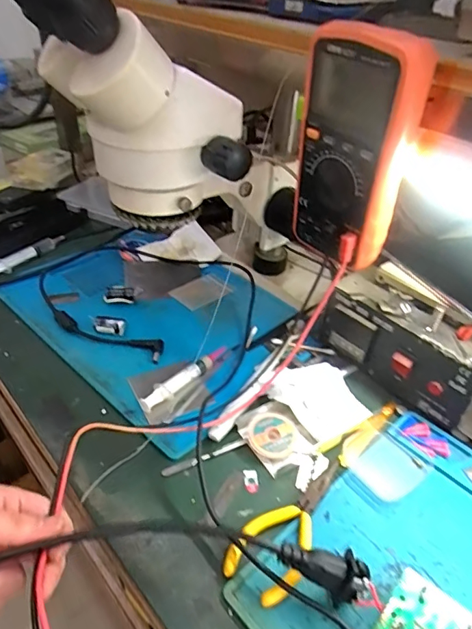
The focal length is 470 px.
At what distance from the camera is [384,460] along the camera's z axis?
1.366 feet

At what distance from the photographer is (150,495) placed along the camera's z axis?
0.383m

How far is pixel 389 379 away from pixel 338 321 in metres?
0.077

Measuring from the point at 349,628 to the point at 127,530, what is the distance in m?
0.159

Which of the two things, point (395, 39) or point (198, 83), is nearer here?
point (395, 39)

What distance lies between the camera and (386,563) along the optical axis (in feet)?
1.137

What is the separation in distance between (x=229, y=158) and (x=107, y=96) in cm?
10.3

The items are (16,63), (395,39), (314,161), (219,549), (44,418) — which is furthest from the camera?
(16,63)

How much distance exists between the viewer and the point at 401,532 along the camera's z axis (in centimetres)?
36.5

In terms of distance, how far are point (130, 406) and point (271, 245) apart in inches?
9.68

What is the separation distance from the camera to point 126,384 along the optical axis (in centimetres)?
46.7

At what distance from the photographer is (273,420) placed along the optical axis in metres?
0.432

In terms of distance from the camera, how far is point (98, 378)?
18.65 inches

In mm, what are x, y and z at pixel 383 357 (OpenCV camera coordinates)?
(146, 42, 467)

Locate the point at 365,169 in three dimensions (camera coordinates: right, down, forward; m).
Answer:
(0.099, -0.111, 0.361)

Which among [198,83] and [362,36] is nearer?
[362,36]

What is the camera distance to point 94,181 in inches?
32.05

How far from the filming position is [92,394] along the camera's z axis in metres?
0.464

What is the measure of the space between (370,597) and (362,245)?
258 mm

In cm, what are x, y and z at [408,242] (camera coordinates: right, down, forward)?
(20.5, -8.6, 56.1)

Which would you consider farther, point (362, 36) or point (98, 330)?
point (98, 330)

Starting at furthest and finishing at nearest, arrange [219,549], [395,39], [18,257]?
[18,257] → [219,549] → [395,39]

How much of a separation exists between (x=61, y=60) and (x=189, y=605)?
1.322ft
